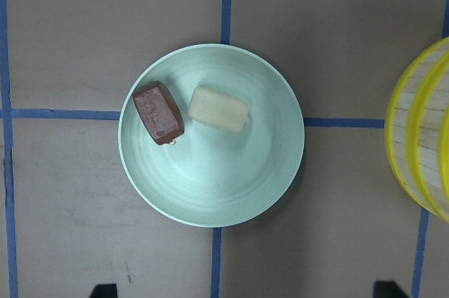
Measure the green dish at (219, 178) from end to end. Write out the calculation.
True span: about 19.9 cm
Opposite edges: (118, 135), (303, 135)
Span in the image = 303 - 118 = 185 px
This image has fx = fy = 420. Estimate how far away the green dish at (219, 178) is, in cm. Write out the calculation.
Depth = focal length * true span / span in the image = 420 * 19.9 / 185 = 45.2 cm
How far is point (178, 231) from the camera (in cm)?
48.8
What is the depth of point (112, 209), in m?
0.485
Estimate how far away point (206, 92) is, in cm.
45.7
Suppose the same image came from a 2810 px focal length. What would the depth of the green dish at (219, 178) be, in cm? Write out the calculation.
Depth = focal length * true span / span in the image = 2810 * 19.9 / 185 = 302.3 cm
